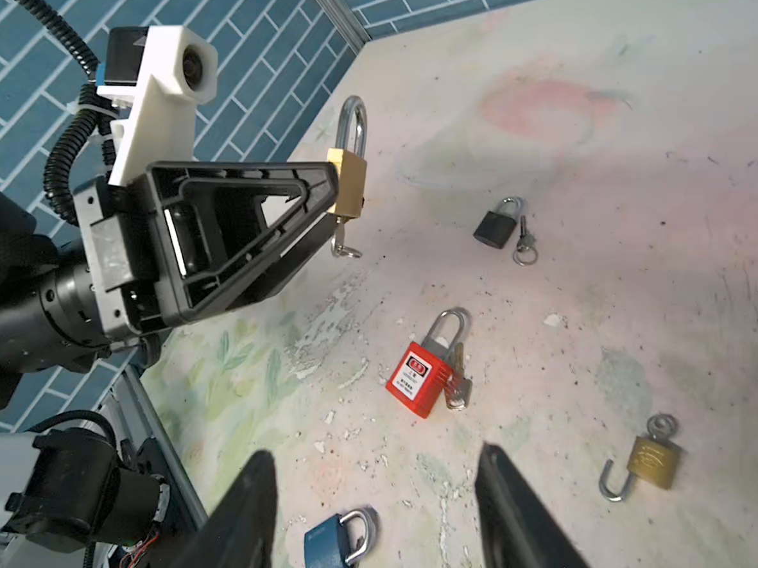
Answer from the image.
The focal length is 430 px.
(1) If the camera's near clipping plane were pushed steadily outward, which of the small brass padlock seen at (656, 456) or the black padlock seen at (497, 226) would get clipped first?
Solution: the small brass padlock
(2) If an ultrasonic sensor beside the lens pinged both, which echo would return last: the black padlock seen at (497, 226) or the small brass padlock seen at (656, 456)?
Solution: the black padlock
(3) With y measured downward from the top of the image, whose center has the higher y number, the black padlock seen at (497, 226) or the small brass padlock seen at (656, 456)?
Solution: the small brass padlock
(4) In a 1x2 grid whose cells are indexed by decreasing x, which cell contains the small brass padlock seen at (656, 456), column 0 or column 1?
Solution: column 0
(5) Which way would a fan aimed from the small brass padlock seen at (656, 456) at the black padlock seen at (497, 226) push the air, right or left as seen by the camera?
Solution: left
